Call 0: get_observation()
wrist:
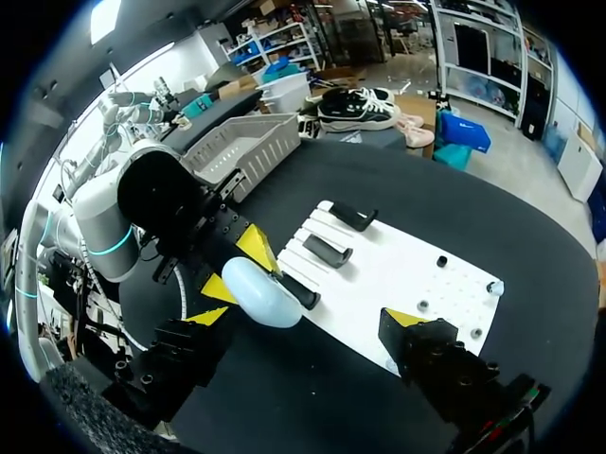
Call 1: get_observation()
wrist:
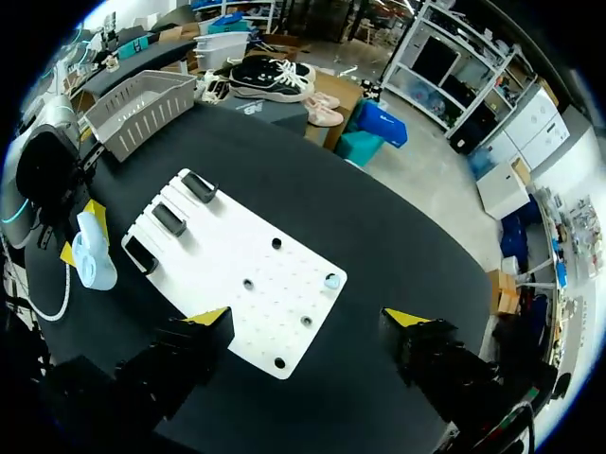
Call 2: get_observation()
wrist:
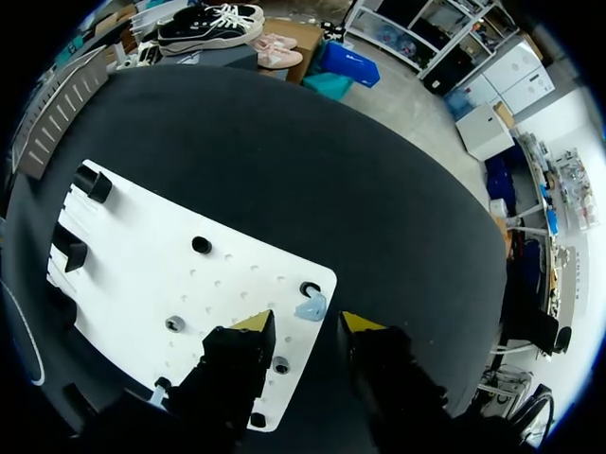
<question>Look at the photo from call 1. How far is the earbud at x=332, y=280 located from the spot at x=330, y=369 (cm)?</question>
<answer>Roughly 11.9 cm</answer>
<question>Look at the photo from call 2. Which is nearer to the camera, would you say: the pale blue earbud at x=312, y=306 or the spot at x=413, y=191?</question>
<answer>The pale blue earbud at x=312, y=306</answer>
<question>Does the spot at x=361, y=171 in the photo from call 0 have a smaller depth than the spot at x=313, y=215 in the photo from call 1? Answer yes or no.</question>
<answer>No</answer>
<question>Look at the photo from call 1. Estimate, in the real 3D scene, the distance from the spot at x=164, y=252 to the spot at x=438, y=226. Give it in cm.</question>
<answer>Roughly 46.8 cm</answer>
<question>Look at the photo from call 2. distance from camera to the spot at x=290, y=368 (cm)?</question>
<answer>Roughly 12.6 cm</answer>
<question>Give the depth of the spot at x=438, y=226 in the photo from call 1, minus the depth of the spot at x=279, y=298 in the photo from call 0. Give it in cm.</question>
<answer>23.3 cm</answer>
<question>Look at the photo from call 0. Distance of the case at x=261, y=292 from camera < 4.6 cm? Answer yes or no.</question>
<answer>No</answer>
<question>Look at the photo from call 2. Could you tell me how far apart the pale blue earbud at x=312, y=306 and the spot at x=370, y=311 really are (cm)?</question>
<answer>Roughly 7.7 cm</answer>
